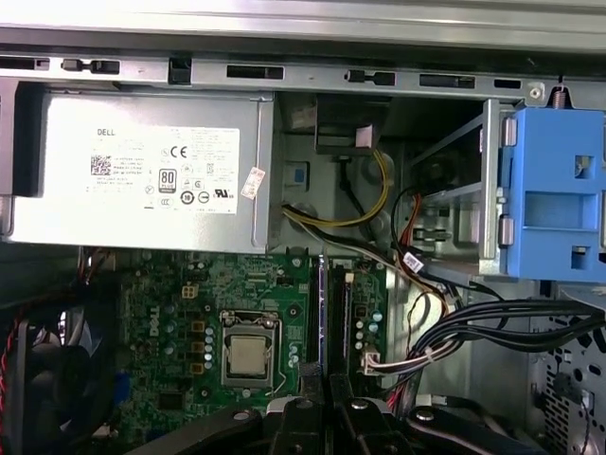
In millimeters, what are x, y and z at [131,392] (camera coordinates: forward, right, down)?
(326, -149, 141)

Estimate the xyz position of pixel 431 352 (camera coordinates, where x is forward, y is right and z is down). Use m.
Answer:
(0.261, 0.091, 0.084)

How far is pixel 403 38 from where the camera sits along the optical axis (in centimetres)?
16.6

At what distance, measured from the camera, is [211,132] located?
0.187 meters

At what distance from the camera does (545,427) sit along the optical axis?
0.332m

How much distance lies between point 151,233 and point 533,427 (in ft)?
1.223

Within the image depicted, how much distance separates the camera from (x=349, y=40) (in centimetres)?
16.7

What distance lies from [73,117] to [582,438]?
0.410 meters

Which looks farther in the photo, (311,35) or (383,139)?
(383,139)

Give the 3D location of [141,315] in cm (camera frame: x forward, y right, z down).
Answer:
(32.7, -13.9, 7.3)

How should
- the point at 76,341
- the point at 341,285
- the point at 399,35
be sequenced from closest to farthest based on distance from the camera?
the point at 399,35
the point at 76,341
the point at 341,285

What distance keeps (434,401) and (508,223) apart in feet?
0.548

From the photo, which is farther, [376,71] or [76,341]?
[76,341]

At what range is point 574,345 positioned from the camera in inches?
11.97

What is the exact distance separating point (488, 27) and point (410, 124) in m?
0.095

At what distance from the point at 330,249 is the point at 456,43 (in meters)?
0.199

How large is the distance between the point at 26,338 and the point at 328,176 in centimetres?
24.4

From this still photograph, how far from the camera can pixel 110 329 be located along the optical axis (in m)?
0.274

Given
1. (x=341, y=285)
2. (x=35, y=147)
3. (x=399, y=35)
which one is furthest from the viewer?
(x=341, y=285)

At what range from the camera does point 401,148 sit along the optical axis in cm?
33.2

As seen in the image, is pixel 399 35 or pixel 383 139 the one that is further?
pixel 383 139

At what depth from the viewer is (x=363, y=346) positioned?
31.7 centimetres

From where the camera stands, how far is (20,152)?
0.590 feet
